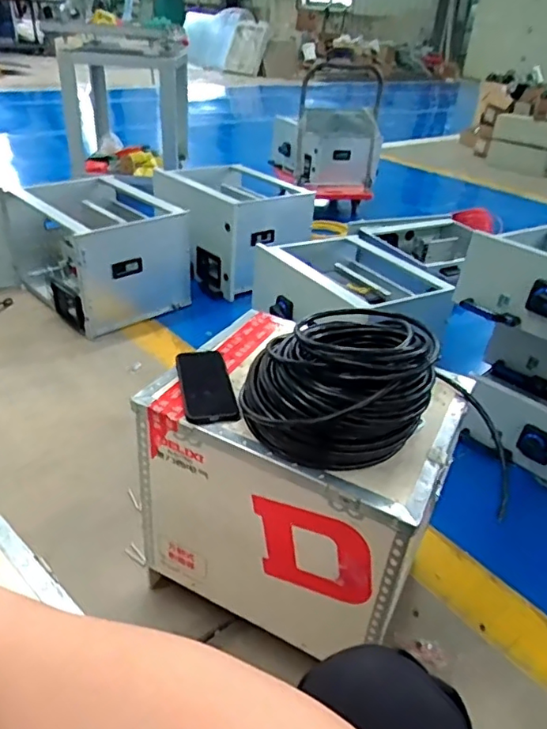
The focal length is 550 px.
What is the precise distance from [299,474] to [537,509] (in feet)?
2.97

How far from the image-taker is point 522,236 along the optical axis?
1.65 meters

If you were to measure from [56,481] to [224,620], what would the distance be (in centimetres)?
53.0

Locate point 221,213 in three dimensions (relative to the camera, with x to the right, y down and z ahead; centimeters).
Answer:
(-19.0, -55.2, 203.0)

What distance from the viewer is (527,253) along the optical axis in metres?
1.27

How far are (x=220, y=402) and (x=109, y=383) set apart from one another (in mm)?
971

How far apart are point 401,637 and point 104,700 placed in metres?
0.91

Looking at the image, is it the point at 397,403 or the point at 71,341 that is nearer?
the point at 397,403

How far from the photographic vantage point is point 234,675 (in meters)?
0.24

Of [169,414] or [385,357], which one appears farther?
[169,414]

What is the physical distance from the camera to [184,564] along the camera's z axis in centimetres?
96.7

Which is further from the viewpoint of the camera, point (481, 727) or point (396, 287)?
point (396, 287)

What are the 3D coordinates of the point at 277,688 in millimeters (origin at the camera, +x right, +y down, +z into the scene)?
(2, 139, 238)

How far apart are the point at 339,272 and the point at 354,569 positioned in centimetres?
129.4

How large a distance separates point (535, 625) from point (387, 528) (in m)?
0.61

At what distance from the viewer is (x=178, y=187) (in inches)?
82.82

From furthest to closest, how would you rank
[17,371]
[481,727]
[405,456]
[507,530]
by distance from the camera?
[17,371], [507,530], [481,727], [405,456]

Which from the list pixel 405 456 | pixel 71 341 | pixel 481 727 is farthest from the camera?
pixel 71 341

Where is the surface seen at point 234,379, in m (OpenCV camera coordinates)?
(-0.064, 0.025, 0.903)

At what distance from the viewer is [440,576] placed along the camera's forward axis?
115.8 centimetres

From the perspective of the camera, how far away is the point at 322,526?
0.76 metres

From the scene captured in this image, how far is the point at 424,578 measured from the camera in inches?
45.51

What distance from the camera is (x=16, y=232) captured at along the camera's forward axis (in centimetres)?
204.4
